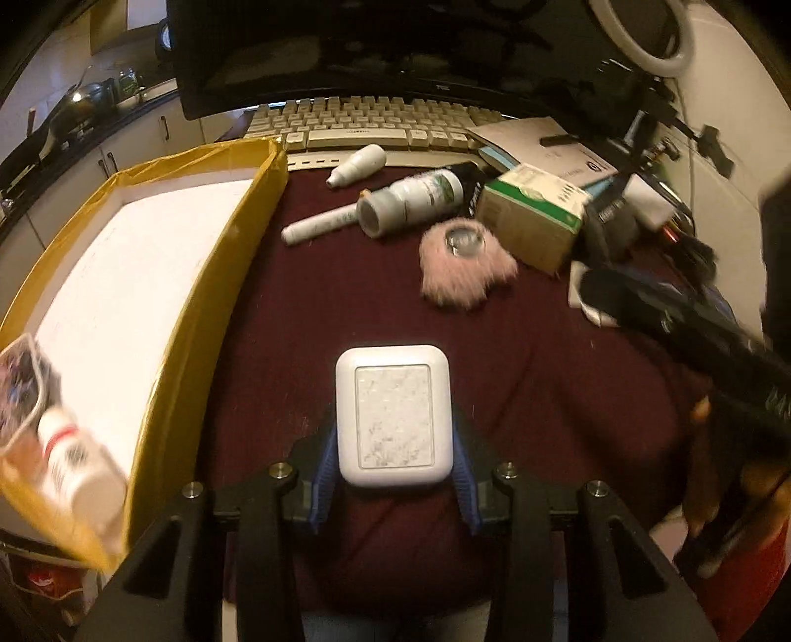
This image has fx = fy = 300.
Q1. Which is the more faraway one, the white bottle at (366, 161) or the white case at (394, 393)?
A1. The white bottle

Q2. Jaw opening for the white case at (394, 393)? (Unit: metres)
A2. 0.039 metres

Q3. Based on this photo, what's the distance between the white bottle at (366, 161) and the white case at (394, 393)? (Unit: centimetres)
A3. 22.8 centimetres

